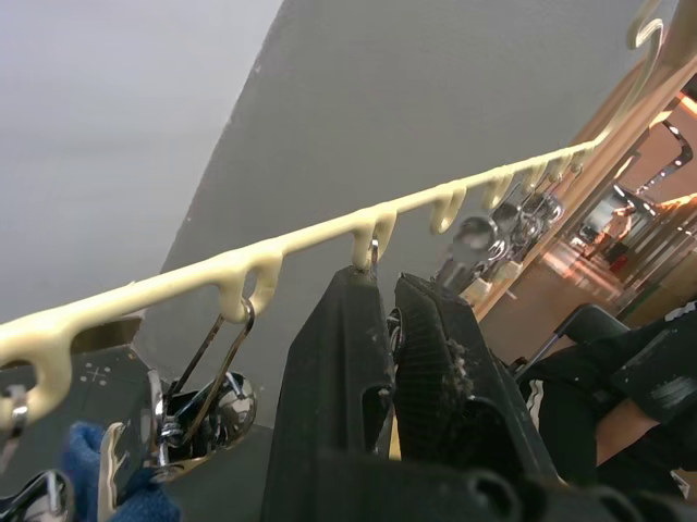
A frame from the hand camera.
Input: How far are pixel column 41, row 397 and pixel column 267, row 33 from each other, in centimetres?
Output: 87.0 cm
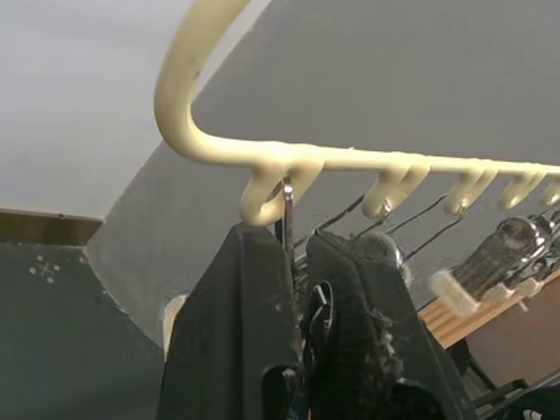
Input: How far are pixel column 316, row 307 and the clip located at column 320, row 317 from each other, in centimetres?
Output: 0.2 cm
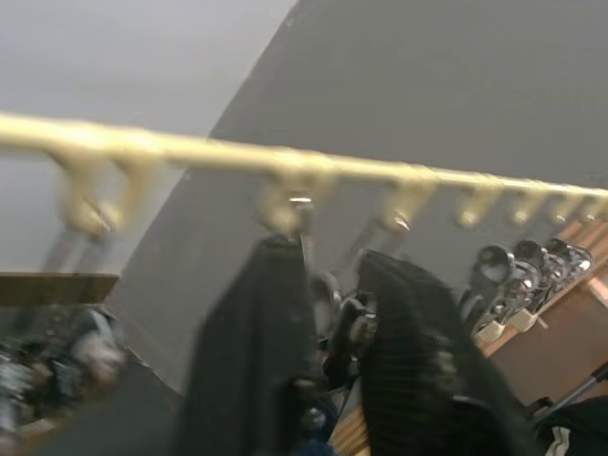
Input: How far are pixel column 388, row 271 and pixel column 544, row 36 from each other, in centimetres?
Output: 81.5 cm
